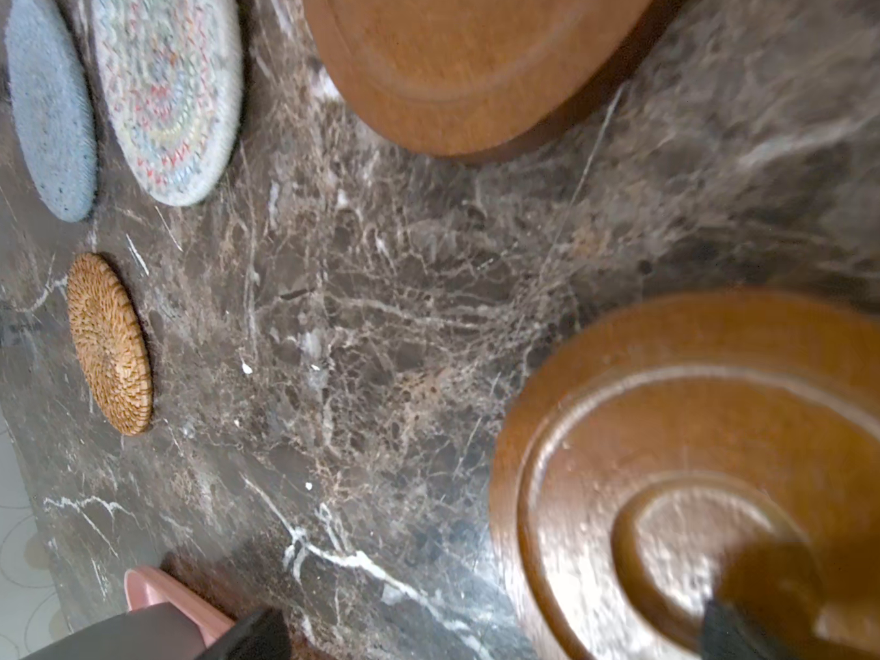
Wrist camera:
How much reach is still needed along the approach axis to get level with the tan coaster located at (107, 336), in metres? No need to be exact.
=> About 0.19 metres.
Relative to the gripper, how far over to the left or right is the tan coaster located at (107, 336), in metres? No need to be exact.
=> 0.23 metres to the left, more or less.
